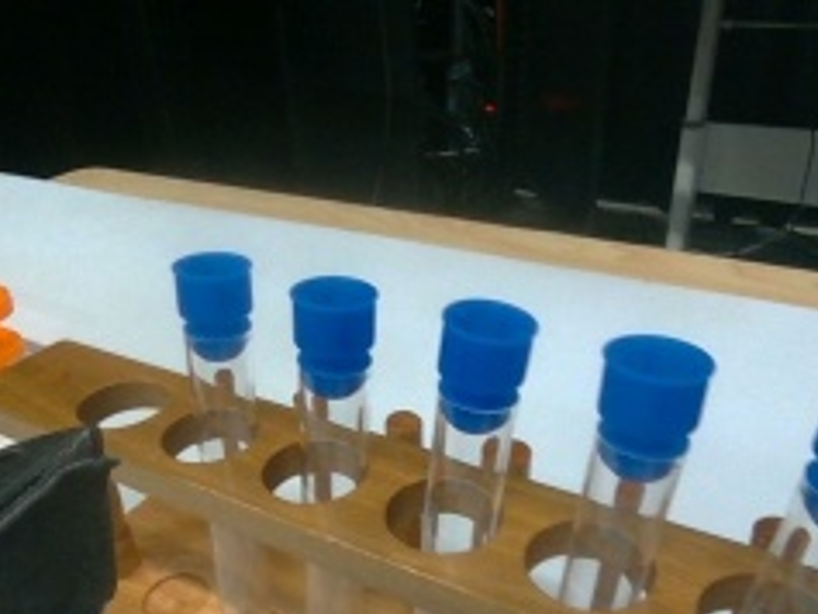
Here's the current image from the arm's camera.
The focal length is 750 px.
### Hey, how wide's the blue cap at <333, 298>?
14 millimeters

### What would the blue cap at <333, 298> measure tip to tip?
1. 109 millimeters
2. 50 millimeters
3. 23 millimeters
3. 23 millimeters

